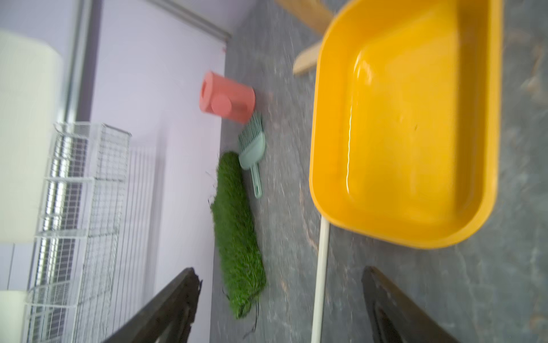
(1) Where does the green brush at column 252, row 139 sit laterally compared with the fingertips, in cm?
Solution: 6.2cm left
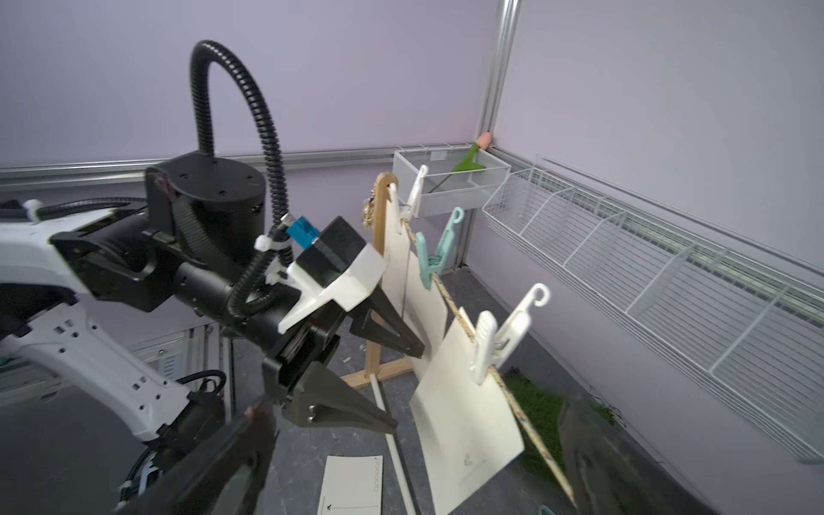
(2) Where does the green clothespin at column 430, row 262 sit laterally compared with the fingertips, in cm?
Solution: 1.3cm right
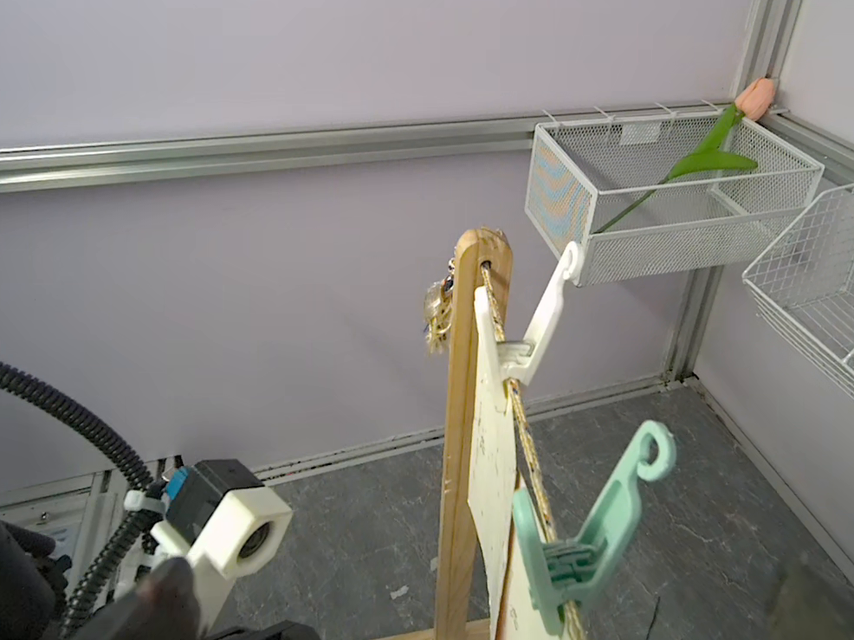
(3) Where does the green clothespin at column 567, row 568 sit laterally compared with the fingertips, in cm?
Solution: 2.5cm right
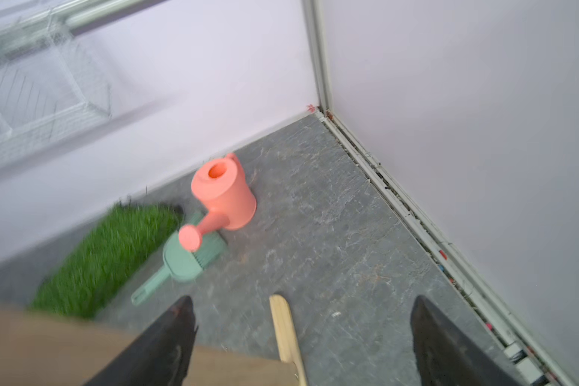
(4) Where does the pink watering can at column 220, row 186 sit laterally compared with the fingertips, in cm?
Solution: 15.7cm left
